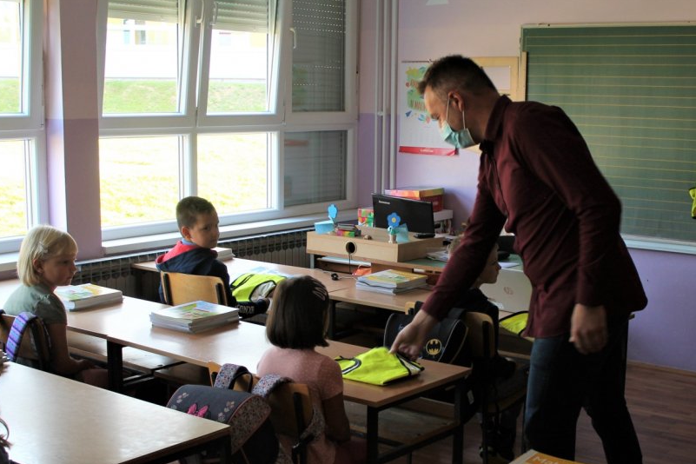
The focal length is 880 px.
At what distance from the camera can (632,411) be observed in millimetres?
4778

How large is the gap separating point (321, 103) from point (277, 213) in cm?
96

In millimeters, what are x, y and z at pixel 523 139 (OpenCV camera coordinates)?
(448, -236, 2238)

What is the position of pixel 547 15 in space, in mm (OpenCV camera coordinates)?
(1328, -1440, 5830)

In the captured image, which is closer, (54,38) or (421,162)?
(54,38)

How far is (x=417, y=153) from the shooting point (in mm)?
6670

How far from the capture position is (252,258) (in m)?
5.99

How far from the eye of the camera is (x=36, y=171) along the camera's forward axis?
197 inches

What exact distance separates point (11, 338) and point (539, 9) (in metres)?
4.06

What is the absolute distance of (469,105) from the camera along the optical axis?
2449 mm

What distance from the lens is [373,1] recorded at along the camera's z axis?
6.76 metres

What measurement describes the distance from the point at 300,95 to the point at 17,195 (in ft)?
7.78

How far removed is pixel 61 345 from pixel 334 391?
1.30m

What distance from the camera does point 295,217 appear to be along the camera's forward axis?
21.8 feet

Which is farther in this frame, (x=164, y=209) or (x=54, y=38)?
(x=164, y=209)

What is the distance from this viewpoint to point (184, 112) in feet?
19.0

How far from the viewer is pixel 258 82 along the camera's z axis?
249 inches

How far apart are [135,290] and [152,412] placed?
2.85m

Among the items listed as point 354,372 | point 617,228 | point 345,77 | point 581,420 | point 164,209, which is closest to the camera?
point 617,228

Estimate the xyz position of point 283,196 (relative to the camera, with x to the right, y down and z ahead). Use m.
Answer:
(-0.48, -0.26, 6.59)

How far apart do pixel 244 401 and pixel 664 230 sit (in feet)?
12.6

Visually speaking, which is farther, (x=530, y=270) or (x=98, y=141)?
(x=98, y=141)

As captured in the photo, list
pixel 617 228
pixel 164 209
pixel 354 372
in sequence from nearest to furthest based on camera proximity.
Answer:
pixel 617 228, pixel 354 372, pixel 164 209
